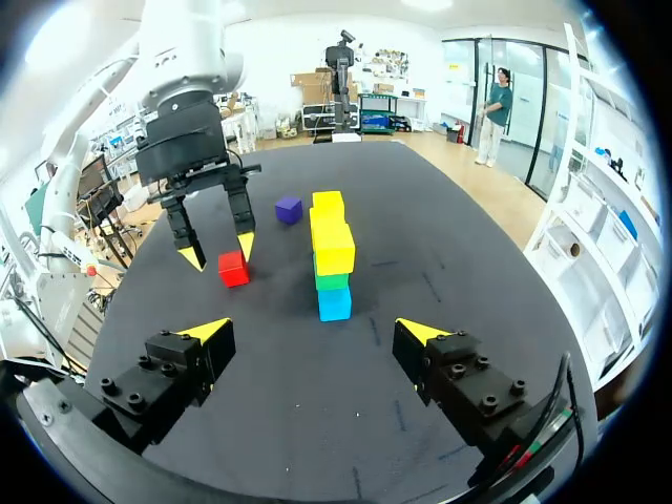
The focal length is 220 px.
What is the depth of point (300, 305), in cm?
23.3
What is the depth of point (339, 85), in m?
1.985
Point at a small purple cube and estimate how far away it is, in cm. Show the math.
Position in the image: (289, 211)
Edge pixels: (289, 196), (289, 225)
Size in pixels = 225 − 196 = 29 px
Physical size ≈ 4.5 cm
Distance = focal length × physical size / size in pixels = 220 × 4.5 / 29 = 34.1 cm
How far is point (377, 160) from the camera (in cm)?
53.8
